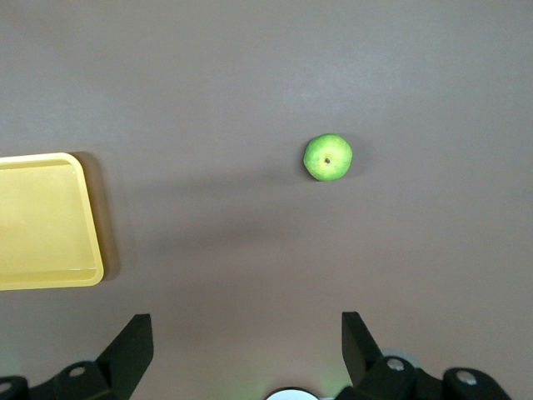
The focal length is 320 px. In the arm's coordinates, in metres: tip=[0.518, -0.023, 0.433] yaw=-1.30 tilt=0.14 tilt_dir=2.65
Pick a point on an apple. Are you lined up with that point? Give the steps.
Apple: at (327, 157)
Where the gripper would land: (283, 182)
Offset right in the image ≈ 0.073 m
Offset up in the image ≈ 0.049 m
Image right, in the arm's axes = (cos(yaw), sin(yaw)) = (cos(-1.30), sin(-1.30)) = (0.267, -0.964)
Image up, in the arm's axes = (-sin(yaw), cos(yaw)) = (0.964, 0.267)
Move = offset right · image right + offset up · image up = 0.073 · (0.267, -0.964) + 0.049 · (0.964, 0.267) = (0.067, -0.057) m
Goal = tip + move = (0.518, -0.023) + (0.067, -0.057) = (0.585, -0.080) m
Length of the move = √(0.067² + (-0.057)²) = 0.088 m
Lined up (within 0.02 m)? 0.088 ≥ 0.02, so no
